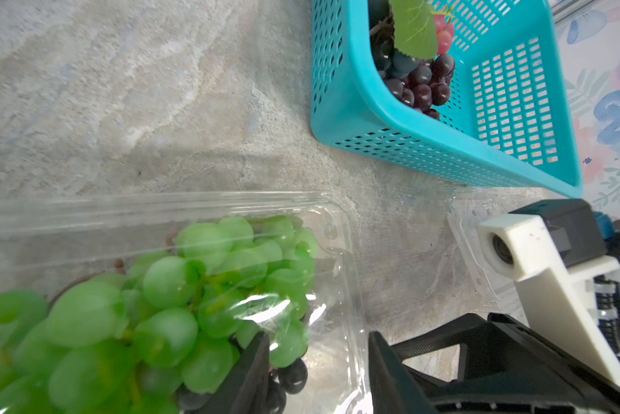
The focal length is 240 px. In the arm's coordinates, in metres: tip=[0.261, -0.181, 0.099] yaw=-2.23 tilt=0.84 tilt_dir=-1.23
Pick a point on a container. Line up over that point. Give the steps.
Container: at (53, 241)
Going straight down, the gripper lands at: (256, 306)
Gap right in the picture ≈ -0.108 m
Gap up in the picture ≈ 0.039 m
Picture right, in the arm's axes = (cos(yaw), sin(yaw)) = (cos(-2.23), sin(-2.23)) = (-0.612, -0.790)
Picture up, in the arm's axes = (-sin(yaw), cos(yaw)) = (0.790, -0.612)
Move = gap right · picture right + gap up · picture up = -0.108 · (-0.612, -0.790) + 0.039 · (0.790, -0.612) = (0.097, 0.061) m
Goal = tip + move = (0.261, -0.181) + (0.097, 0.061) = (0.358, -0.120) m
Length of the move = √(0.097² + 0.061²) = 0.115 m
Lined up to begin with (within 0.02 m)? 0.115 ≥ 0.02, so no
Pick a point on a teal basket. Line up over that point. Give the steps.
Teal basket: at (501, 140)
Going straight down, the gripper lands at: (256, 306)
Gap right in the picture ≈ 0.326 m
Gap up in the picture ≈ 0.183 m
Picture right, in the arm's axes = (cos(yaw), sin(yaw)) = (cos(-2.23), sin(-2.23)) = (-0.612, -0.790)
Picture up, in the arm's axes = (-sin(yaw), cos(yaw)) = (0.790, -0.612)
Move = gap right · picture right + gap up · picture up = 0.326 · (-0.612, -0.790) + 0.183 · (0.790, -0.612) = (-0.055, -0.370) m
Goal = tip + move = (0.261, -0.181) + (-0.055, -0.370) = (0.206, -0.551) m
Length of the move = √((-0.055)² + (-0.370)²) = 0.374 m
Lined up to begin with (within 0.02 m)? 0.374 ≥ 0.02, so no
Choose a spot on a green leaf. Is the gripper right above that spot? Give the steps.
Green leaf: at (414, 23)
Going straight down, the gripper lands at: (256, 306)
Gap right in the picture ≈ 0.055 m
Gap up in the picture ≈ 0.158 m
Picture right, in the arm's axes = (cos(yaw), sin(yaw)) = (cos(-2.23), sin(-2.23)) = (-0.612, -0.790)
Picture up, in the arm's axes = (-sin(yaw), cos(yaw)) = (0.790, -0.612)
Move = gap right · picture right + gap up · picture up = 0.055 · (-0.612, -0.790) + 0.158 · (0.790, -0.612) = (0.091, -0.140) m
Goal = tip + move = (0.261, -0.181) + (0.091, -0.140) = (0.352, -0.321) m
Length of the move = √(0.091² + (-0.140)²) = 0.167 m
Lined up (within 0.02 m)? 0.167 ≥ 0.02, so no
